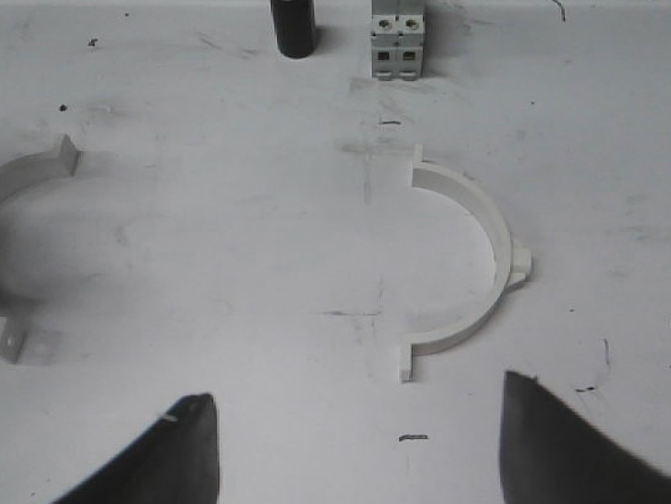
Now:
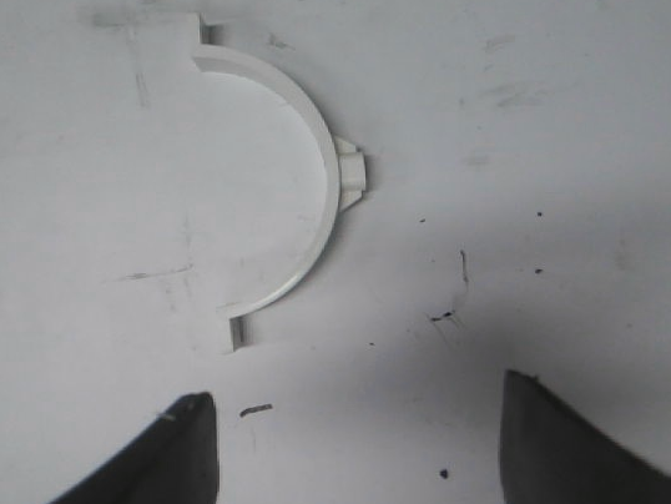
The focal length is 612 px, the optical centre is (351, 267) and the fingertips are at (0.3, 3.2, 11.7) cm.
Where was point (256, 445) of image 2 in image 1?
[409, 467]
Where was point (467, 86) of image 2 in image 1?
[611, 223]
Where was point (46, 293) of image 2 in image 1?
[265, 315]
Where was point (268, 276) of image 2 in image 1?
[439, 327]
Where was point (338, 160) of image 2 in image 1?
[512, 249]
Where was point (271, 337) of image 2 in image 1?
[435, 379]
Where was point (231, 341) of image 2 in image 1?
[401, 374]
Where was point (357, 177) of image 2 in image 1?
[525, 263]
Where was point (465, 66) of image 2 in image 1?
[611, 210]
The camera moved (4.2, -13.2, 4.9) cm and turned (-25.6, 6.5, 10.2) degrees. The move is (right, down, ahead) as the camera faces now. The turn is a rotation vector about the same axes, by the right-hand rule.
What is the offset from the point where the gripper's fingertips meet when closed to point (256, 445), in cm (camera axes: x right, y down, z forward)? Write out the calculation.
Same point in image 1: (409, 467)
Lens distortion: small
Corrected for the turn = (409, 467) rotated by (25.6, -6.5, -10.2) degrees = (347, 181)
Shift in y = 181 - 445 = -264 px
Pixels from centre = 181 - 267 = -86 px
Depth = (focal length * move down - pixels from centre * move ahead) / shift = (612 * (-13.2) - (-86) * 4.9) / (-264) = (-8078.4 - (-421.4)) / (-264) = -7657 / (-264) = 29.0 cm
Right of the camera = (x - centre x) * depth / focal length = (256 - 351) * 29.0 / 612 = -4.5 cm
Down from the camera = (y - centre y) * depth / focal length = (445 - 267) * 29.0 / 612 = 8.4 cm
From the fingertips = (right, down, depth) - fingertips = (-4.5, 8.4, 29.0) - (0.3, 3.2, 11.7) = (-4.8, 5.2, 17.3) cm
Between the fingers? no
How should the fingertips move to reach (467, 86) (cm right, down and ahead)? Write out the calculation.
Same point in image 1: (611, 223)
Lens distortion: small
Corrected for the turn = (611, 223) rotated by (25.6, -6.5, -10.2) degrees = (527, -120)
Shift in y = -120 - 86 = -206 px
Pixels from centre = -120 - 267 = -387 px
Depth = (focal length * move down - pixels from centre * move ahead) / shift = (612 * (-13.2) - (-387) * 4.9) / (-206) = (-8078.4 - (-1896.3)) / (-206) = -6182.1 / (-206) = 30.0 cm
Right of the camera = (x - centre x) * depth / focal length = (467 - 351) * 30.0 / 612 = 5.7 cm
Down from the camera = (y - centre y) * depth / focal length = (86 - 267) * 30.0 / 612 = -8.9 cm
From the fingertips = (right, down, depth) - fingertips = (5.7, -8.9, 30.0) - (0.3, 3.2, 11.7) = (5.4, -12.1, 18.3) cm
Between the fingers? no
